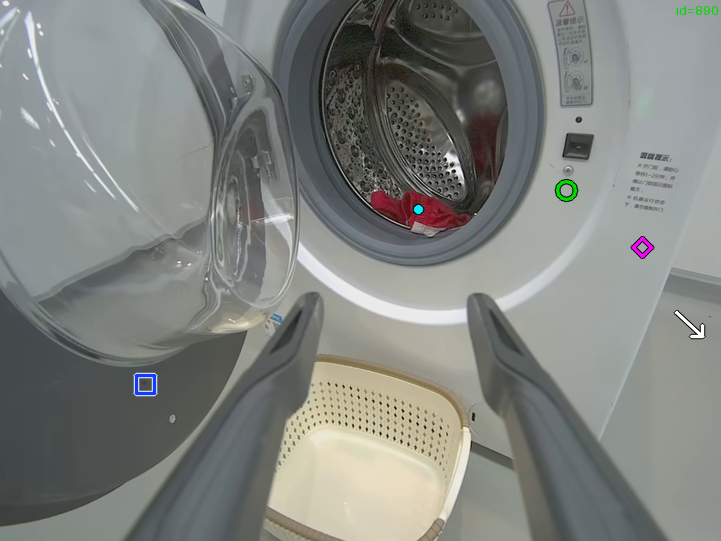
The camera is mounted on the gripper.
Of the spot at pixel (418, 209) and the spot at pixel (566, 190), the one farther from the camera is the spot at pixel (418, 209).
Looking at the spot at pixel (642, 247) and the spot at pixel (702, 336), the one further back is the spot at pixel (702, 336).
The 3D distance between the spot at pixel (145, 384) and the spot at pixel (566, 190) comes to 0.373 m.
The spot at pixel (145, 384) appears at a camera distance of 0.273 m.
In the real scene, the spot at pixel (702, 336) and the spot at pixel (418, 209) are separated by 0.689 m, point to point.
